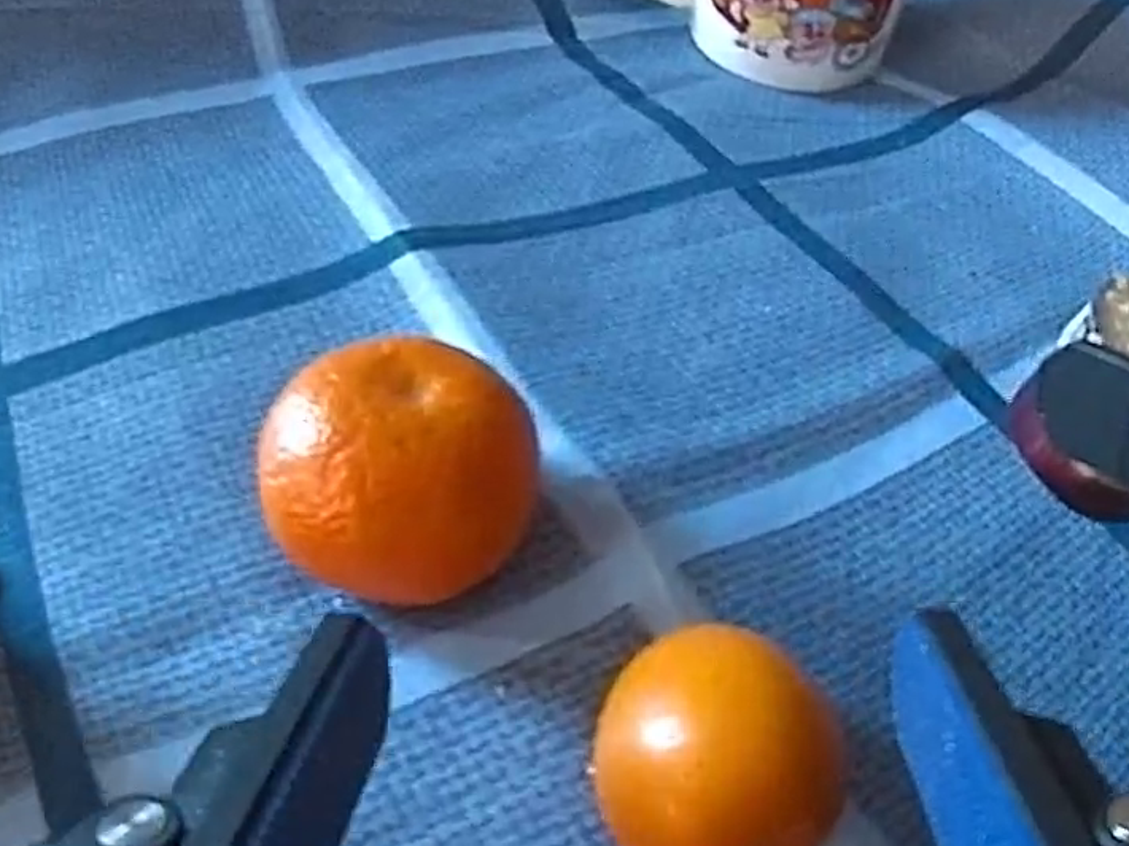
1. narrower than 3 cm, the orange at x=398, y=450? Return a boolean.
false
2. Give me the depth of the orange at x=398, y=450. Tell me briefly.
Roughly 14.3 cm from the viewpoint.
